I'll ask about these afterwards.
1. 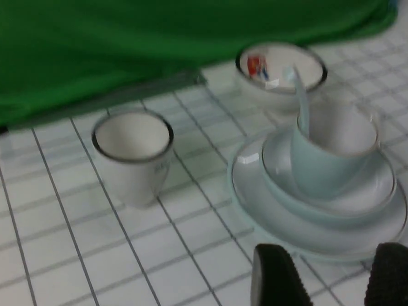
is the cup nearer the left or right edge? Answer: Left
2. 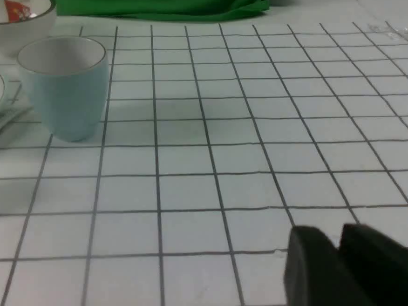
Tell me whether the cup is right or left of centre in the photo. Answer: Left
